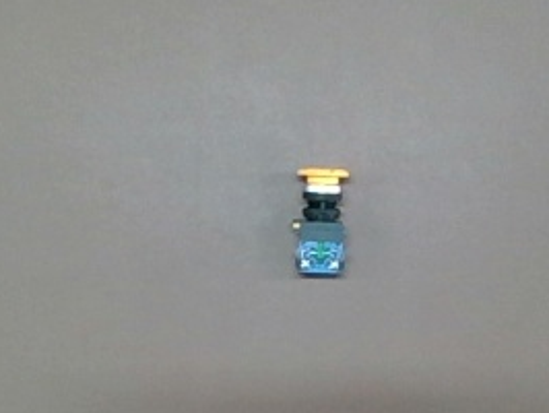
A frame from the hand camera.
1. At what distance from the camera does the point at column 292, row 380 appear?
62.0 cm
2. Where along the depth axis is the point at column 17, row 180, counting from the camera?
63.5 cm
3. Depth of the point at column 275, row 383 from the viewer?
62.1 cm
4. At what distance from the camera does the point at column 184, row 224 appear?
62.9 cm
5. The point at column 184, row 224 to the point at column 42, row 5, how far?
20.2 cm
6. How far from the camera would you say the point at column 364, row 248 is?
62.2 cm
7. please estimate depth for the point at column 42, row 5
63.9 cm
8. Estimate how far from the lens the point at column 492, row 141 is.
62.0 cm
